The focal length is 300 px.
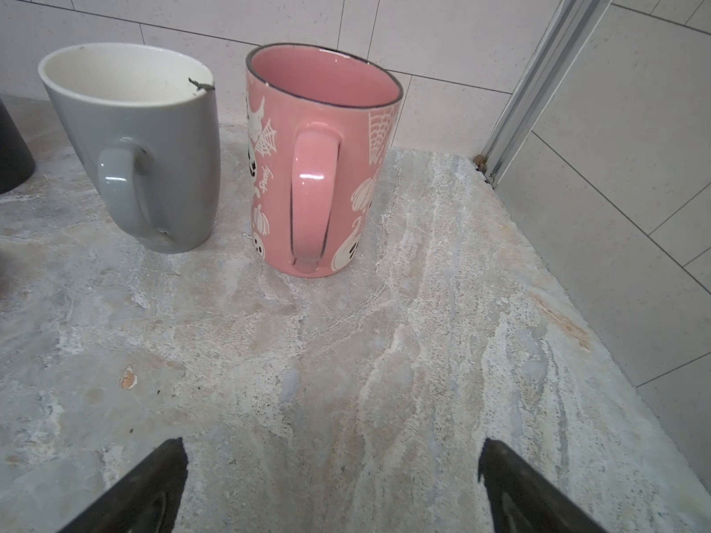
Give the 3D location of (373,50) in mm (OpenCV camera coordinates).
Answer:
(18, -237, 374)

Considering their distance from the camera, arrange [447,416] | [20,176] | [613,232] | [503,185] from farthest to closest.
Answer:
[503,185] → [613,232] → [20,176] → [447,416]

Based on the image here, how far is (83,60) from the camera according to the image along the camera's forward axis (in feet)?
0.536

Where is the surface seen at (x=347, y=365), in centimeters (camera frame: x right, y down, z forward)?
(-0.6, 6.0, 18.6)

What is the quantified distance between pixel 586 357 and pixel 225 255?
0.287m

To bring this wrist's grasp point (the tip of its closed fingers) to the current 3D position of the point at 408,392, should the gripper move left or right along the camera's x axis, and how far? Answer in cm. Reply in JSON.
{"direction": "right", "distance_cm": 4.1}

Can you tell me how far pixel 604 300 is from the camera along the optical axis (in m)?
0.326

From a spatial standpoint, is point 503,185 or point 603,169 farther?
point 503,185

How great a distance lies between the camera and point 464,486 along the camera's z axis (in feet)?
0.515

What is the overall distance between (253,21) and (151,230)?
0.970 feet

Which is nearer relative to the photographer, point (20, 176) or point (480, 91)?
point (20, 176)

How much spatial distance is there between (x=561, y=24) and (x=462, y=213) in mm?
235

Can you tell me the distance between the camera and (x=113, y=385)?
144mm

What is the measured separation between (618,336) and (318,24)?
1.429 feet

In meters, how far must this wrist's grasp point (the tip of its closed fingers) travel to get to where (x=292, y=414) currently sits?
0.076

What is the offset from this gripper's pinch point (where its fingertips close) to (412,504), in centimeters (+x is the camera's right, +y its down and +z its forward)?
(3.7, 5.5, 5.5)

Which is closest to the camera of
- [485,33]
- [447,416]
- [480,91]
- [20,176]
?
[447,416]

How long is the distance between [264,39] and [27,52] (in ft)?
0.836

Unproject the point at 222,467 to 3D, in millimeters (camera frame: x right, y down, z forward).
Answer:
(-64, 91, 134)

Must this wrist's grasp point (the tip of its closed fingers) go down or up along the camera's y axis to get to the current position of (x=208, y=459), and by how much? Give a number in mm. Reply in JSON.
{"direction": "down", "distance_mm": 31}

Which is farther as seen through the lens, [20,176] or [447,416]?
[20,176]

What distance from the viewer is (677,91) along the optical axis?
0.970 feet

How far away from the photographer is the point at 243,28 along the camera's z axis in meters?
0.337

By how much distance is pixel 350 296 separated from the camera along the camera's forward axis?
0.737 ft

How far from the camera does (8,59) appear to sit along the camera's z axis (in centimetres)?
31.2

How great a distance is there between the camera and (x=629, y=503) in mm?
174

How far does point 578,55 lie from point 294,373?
45.5 centimetres
